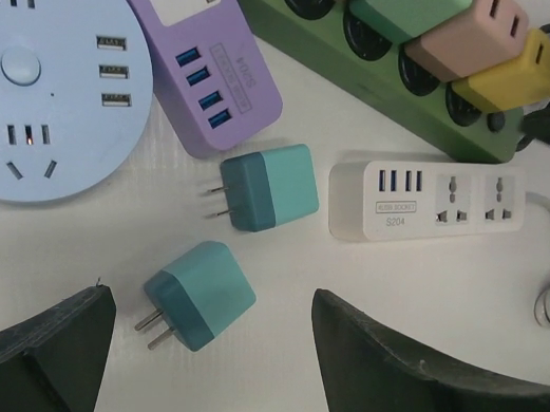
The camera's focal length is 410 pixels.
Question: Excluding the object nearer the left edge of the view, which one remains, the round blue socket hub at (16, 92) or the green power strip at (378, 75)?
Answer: the green power strip

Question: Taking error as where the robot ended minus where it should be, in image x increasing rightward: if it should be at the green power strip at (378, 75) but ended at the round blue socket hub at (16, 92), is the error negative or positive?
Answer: negative

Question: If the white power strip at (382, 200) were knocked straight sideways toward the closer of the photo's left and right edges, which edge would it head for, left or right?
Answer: right

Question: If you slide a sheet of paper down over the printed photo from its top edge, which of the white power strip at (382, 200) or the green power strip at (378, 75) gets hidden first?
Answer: the green power strip

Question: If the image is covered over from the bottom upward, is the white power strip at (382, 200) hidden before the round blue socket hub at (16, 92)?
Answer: yes

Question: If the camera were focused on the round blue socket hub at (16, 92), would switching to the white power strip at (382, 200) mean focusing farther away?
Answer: yes

